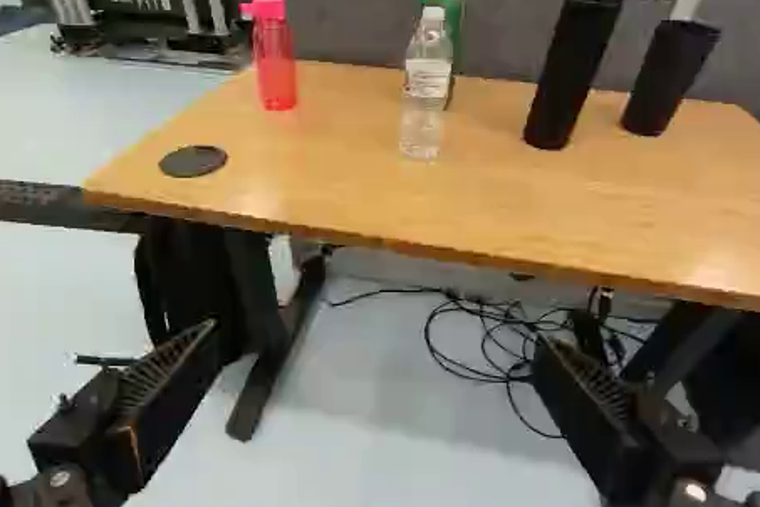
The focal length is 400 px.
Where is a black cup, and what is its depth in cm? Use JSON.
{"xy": [681, 46], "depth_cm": 59.7}
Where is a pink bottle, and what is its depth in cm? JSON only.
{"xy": [275, 62], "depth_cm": 68.3}
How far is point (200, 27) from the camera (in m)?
2.83
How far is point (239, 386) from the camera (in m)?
1.08
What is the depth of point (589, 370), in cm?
14.6
